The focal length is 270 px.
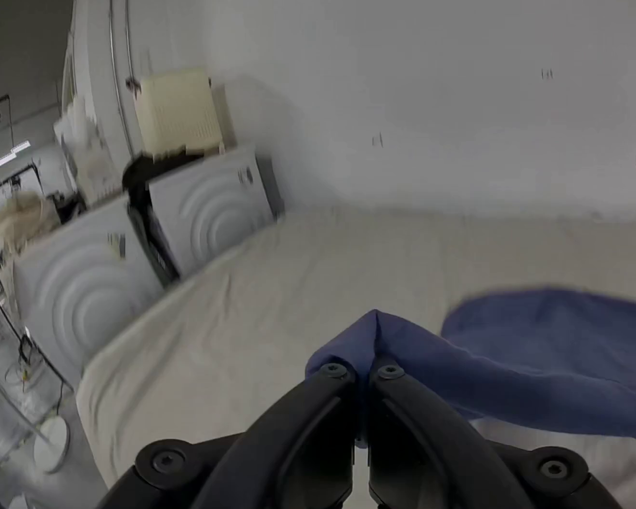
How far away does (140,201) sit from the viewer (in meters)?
0.896

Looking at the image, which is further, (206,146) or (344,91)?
(206,146)

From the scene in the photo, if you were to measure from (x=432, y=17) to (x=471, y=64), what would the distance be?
21.3 cm

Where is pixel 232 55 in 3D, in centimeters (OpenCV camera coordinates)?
(-51.1, -104.5, 118.8)

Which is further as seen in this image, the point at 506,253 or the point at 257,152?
the point at 257,152

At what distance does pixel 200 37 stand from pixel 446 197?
1702mm

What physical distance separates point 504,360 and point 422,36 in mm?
957

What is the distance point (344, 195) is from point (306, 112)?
0.413m

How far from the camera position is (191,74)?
1100 millimetres

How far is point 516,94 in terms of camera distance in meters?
0.588

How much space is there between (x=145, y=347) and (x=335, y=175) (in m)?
0.983

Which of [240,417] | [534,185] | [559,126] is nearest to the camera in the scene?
[240,417]

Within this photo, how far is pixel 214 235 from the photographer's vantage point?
1128mm

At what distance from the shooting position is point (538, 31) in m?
0.434

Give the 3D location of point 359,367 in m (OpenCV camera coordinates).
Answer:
(0.014, 0.043, 0.098)

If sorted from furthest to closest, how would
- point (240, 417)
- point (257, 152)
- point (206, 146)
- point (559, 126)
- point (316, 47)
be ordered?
point (257, 152)
point (206, 146)
point (316, 47)
point (559, 126)
point (240, 417)

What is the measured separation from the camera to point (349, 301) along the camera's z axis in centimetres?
57.3

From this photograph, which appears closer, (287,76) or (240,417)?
(240,417)

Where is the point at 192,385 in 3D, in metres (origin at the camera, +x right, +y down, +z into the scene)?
(-0.251, 0.253, 0.469)

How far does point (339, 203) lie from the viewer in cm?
125.0

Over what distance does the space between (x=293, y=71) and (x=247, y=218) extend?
70.1 centimetres

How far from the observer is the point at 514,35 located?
19.29 inches

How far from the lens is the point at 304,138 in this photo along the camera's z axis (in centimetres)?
118.8
